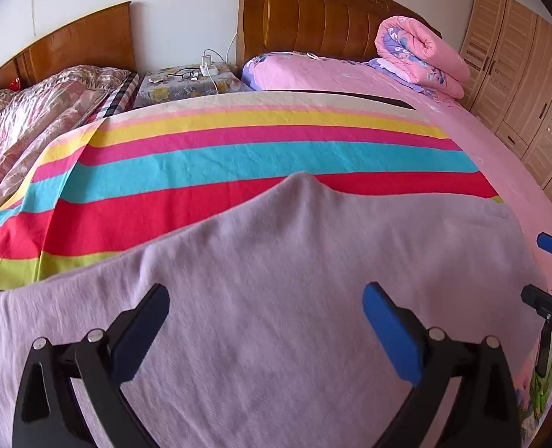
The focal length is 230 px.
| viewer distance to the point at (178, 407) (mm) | 106 |
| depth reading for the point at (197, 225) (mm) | 170 |
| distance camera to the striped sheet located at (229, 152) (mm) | 257 |
